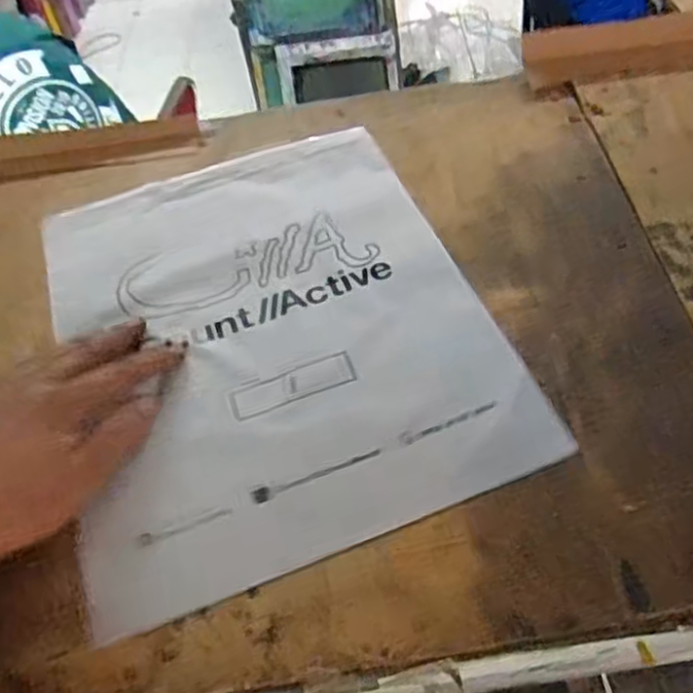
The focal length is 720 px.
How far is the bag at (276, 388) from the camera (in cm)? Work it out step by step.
Opposite edges: (90, 635), (574, 438)
Real span ≈ 34.7 cm
Span in the image = √((574 - 90)² + (635 - 438)²) = 523 px
Distance from the camera = focal length · real span / span in the image = 720 · 34.7 / 523 = 47.8 cm
